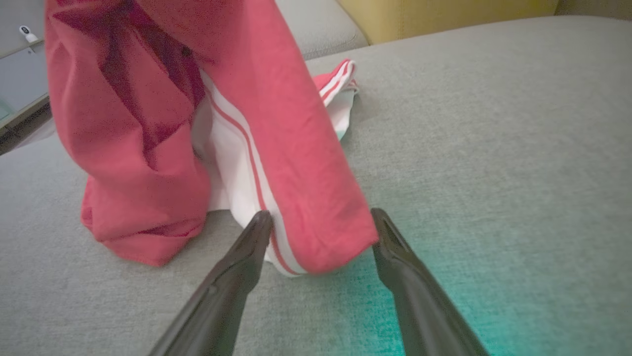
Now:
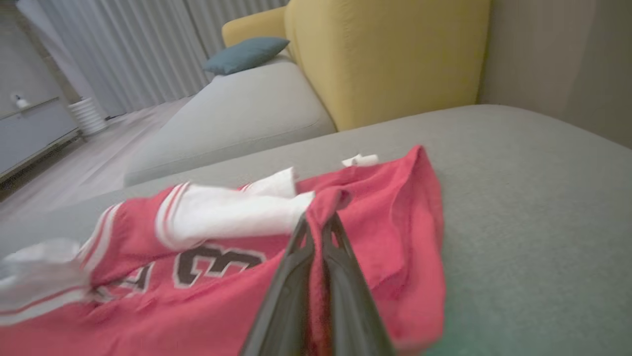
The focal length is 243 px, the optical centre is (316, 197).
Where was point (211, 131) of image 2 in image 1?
hidden
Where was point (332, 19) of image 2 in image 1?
out of view
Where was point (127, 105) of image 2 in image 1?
hidden
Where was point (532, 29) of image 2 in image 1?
out of view
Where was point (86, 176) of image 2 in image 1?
hidden
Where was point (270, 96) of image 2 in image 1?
[295, 15]
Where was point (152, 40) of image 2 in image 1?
out of view
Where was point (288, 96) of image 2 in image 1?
[316, 14]
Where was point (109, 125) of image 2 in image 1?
hidden
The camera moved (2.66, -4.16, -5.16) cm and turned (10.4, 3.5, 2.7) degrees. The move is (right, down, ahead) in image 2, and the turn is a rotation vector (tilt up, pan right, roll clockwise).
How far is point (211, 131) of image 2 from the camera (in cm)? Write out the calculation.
Same point in image 1: hidden, so can't triangulate
Depth ≈ 61.0 cm
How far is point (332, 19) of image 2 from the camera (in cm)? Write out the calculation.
Same point in image 1: out of view, so can't triangulate
Depth ≈ 44.4 cm
